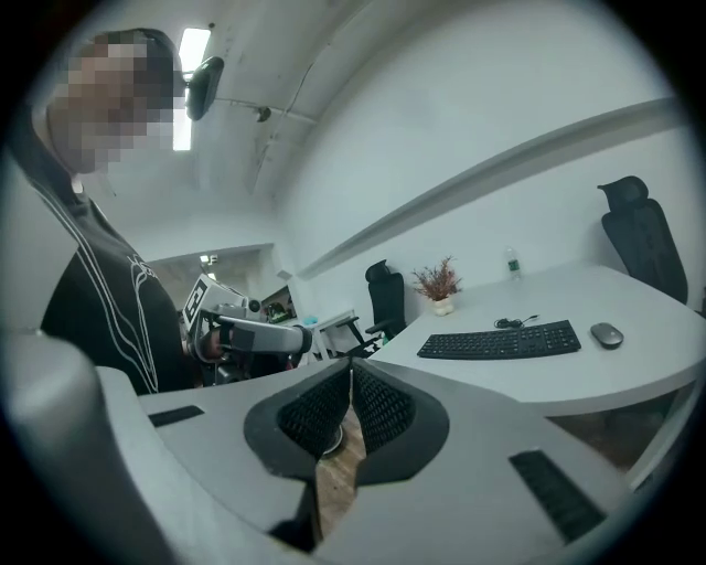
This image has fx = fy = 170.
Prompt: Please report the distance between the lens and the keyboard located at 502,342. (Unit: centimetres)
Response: Somewhere near 33.8 cm.

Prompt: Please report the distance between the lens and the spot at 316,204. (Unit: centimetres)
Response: Somewhere near 189.1 cm.

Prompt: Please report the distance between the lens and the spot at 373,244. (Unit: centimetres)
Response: Somewhere near 159.2 cm.

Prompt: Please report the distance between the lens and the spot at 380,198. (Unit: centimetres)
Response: Somewhere near 125.7 cm.

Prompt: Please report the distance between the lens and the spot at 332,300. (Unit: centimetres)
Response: Somewhere near 229.6 cm.

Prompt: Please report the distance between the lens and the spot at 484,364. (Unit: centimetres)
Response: Somewhere near 31.6 cm.

